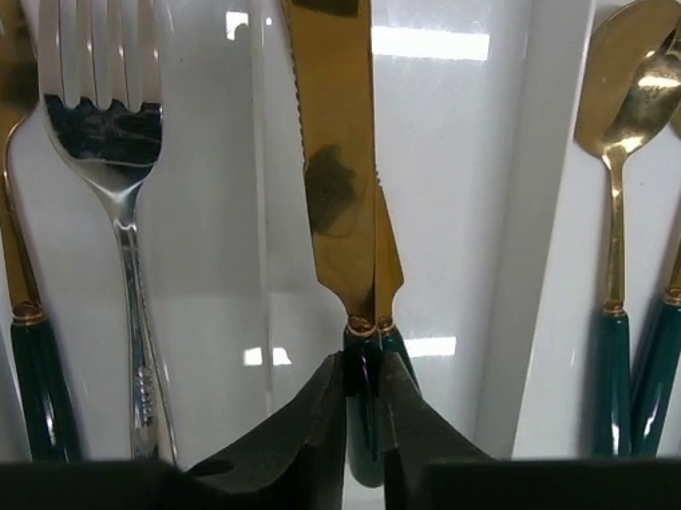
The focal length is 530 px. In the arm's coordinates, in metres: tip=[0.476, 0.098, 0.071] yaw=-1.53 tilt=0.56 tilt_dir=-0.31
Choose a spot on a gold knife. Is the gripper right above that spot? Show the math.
Gold knife: at (335, 133)
Going straight down, the gripper lands at: (365, 365)
Error right in the picture ≈ -0.007 m
Error up in the picture ≈ 0.063 m
Picture right, in the arm's axes = (cos(yaw), sin(yaw)) = (cos(-1.53), sin(-1.53)) = (0.041, -0.999)
Picture up, in the arm's axes = (-sin(yaw), cos(yaw)) = (0.999, 0.041)
Move = error right × picture right + error up × picture up = -0.007 × (0.041, -0.999) + 0.063 × (0.999, 0.041) = (0.063, 0.010) m
Goal = tip + move = (0.476, 0.098) + (0.063, 0.010) = (0.539, 0.108) m
Length of the move = √(0.063² + 0.010²) = 0.064 m
Lined up (within 0.02 m)? 0.064 ≥ 0.02, so no
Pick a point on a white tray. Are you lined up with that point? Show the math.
White tray: at (531, 228)
Going straight down, the gripper lands at: (365, 365)
Error right in the picture ≈ 0.057 m
Error up in the picture ≈ 0.032 m
Picture right, in the arm's axes = (cos(yaw), sin(yaw)) = (cos(-1.53), sin(-1.53)) = (0.041, -0.999)
Picture up, in the arm's axes = (-sin(yaw), cos(yaw)) = (0.999, 0.041)
Move = error right × picture right + error up × picture up = 0.057 × (0.041, -0.999) + 0.032 × (0.999, 0.041) = (0.034, -0.056) m
Goal = tip + move = (0.476, 0.098) + (0.034, -0.056) = (0.510, 0.042) m
Length of the move = √(0.034² + (-0.056)²) = 0.066 m
Lined up (within 0.02 m)? 0.066 ≥ 0.02, so no
